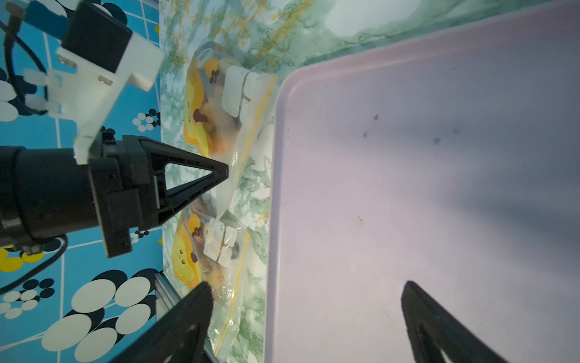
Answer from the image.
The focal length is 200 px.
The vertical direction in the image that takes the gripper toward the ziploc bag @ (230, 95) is up.
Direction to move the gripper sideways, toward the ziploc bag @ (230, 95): left.
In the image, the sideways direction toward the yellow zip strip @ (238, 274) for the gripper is left.
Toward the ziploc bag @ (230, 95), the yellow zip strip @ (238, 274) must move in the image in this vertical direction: up.
